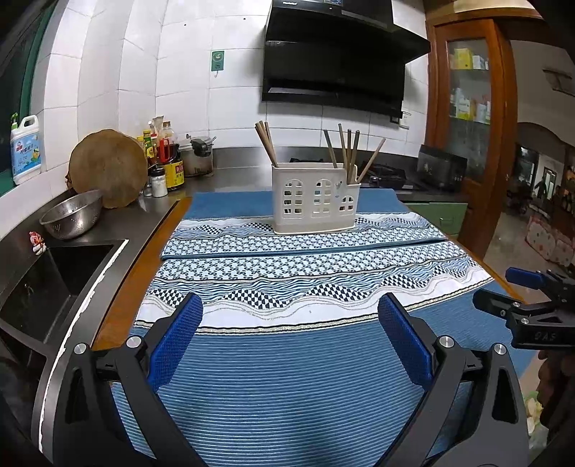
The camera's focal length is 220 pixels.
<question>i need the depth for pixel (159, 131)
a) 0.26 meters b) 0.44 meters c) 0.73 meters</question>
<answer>c</answer>
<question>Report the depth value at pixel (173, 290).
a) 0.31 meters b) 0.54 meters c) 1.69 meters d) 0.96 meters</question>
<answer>a</answer>
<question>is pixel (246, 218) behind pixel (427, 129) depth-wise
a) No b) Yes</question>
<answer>a</answer>
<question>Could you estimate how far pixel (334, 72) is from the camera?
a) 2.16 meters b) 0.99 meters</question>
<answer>b</answer>
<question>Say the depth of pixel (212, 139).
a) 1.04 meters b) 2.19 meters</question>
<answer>a</answer>
